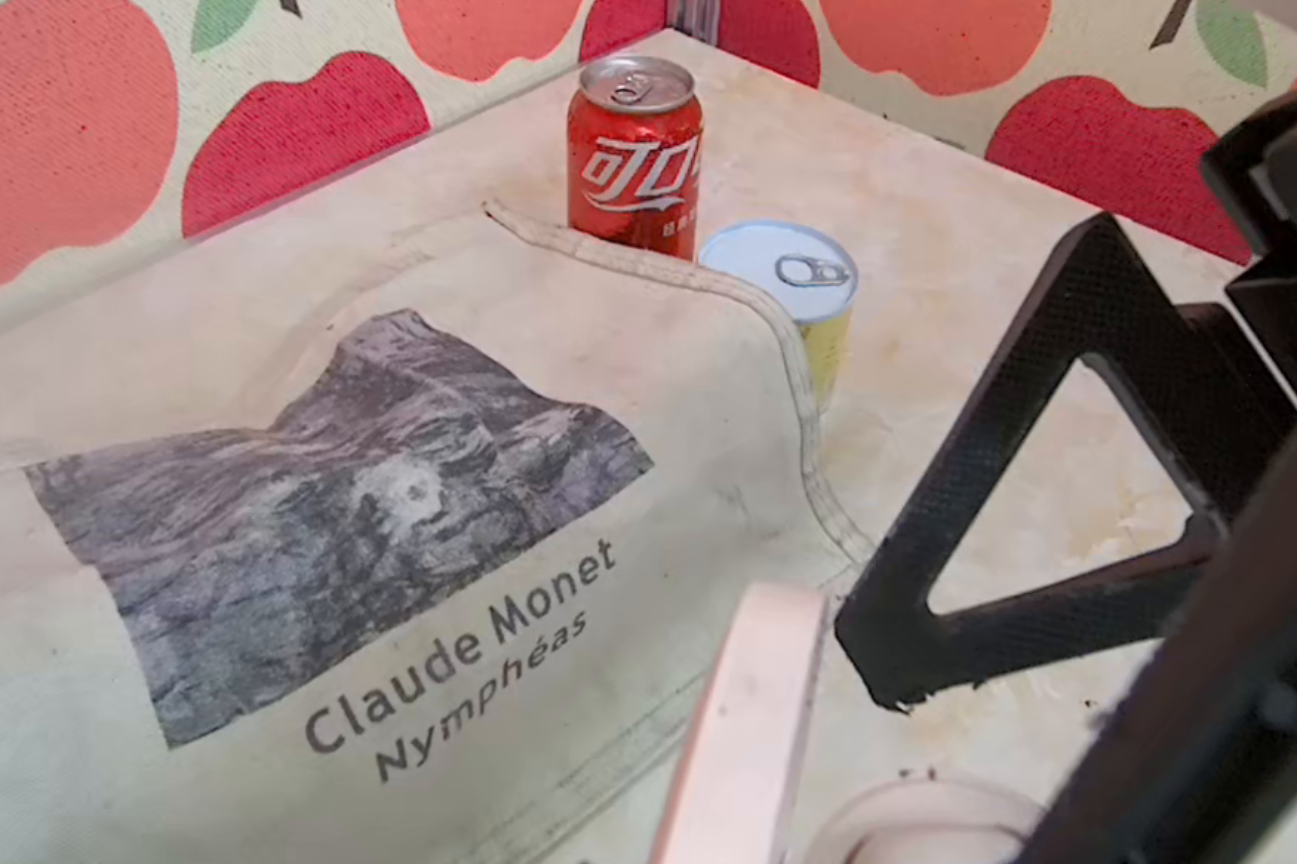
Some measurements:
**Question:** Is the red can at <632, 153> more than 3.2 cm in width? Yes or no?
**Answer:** Yes

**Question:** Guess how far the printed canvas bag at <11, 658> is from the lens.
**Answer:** 24.9 cm

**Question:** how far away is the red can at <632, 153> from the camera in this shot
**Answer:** 45.3 cm

